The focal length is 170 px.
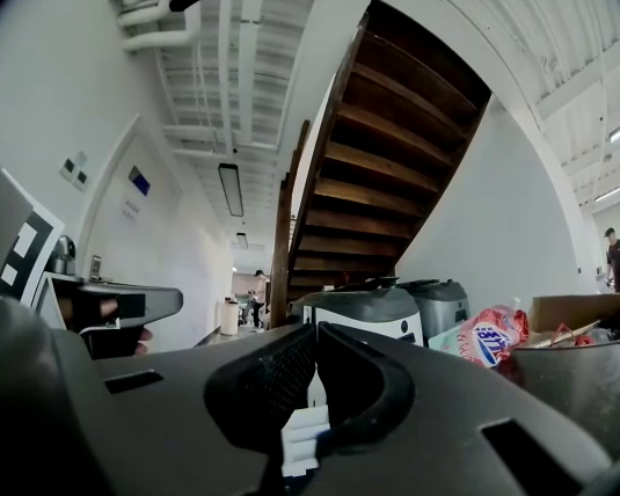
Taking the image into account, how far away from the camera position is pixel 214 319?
3.92m

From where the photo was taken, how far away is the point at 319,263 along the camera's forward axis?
1.92 meters

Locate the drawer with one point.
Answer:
[303, 439]

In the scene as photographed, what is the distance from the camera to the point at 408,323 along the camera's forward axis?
2.295 feet

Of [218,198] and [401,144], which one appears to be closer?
[401,144]

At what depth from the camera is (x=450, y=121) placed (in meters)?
1.00

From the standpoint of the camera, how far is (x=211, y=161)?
2000mm

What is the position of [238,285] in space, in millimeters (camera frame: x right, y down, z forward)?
(-1995, 1067, 4708)

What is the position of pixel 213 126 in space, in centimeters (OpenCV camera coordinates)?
(-90.4, -110.1, 129.6)

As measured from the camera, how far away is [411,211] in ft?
5.03

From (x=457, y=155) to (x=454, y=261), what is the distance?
0.99 meters

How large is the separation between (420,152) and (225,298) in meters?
5.16

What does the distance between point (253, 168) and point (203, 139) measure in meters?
0.86

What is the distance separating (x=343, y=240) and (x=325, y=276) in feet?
1.85

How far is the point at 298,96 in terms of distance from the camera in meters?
1.03

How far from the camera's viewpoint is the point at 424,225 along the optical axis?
166.1 centimetres

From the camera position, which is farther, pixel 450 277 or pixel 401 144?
pixel 450 277

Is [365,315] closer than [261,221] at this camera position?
Yes
